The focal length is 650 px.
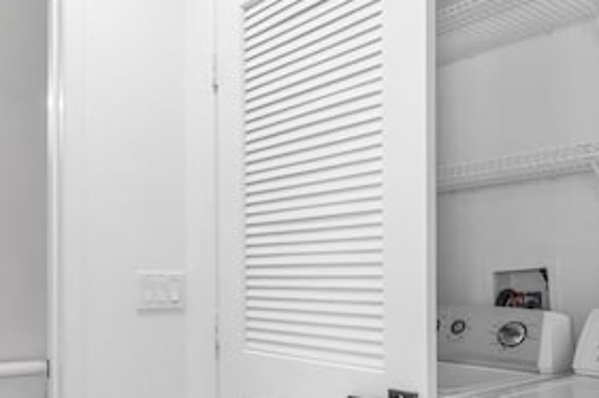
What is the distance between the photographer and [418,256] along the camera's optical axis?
1354 millimetres

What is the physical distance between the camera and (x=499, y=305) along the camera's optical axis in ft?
6.44

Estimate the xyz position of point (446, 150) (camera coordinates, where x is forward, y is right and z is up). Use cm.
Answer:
(223, 47, 15)

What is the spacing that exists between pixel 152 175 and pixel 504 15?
1095mm

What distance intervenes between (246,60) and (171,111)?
33 centimetres

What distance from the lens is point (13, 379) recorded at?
9.69ft

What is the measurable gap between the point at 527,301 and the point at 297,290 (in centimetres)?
71

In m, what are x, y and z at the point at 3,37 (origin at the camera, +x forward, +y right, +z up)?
(3.45, -1.57, 0.85)

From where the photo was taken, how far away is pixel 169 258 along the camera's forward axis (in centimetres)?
200

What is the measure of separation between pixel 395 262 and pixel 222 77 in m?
0.85

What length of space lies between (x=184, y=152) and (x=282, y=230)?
53 centimetres

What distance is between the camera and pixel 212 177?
1.96 metres

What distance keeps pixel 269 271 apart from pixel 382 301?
15.9 inches

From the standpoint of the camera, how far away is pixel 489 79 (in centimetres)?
216

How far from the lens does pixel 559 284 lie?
1886 millimetres

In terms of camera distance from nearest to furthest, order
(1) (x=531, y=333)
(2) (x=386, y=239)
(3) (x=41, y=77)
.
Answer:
(2) (x=386, y=239) < (1) (x=531, y=333) < (3) (x=41, y=77)

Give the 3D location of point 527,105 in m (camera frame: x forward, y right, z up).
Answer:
(2.04, 0.66, 0.26)

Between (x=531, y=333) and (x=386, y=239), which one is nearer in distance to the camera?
(x=386, y=239)

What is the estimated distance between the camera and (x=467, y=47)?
2201mm

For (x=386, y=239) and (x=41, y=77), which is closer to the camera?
(x=386, y=239)

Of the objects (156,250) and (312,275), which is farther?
(156,250)

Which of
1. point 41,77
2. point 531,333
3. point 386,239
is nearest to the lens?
point 386,239

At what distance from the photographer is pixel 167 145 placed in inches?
80.0
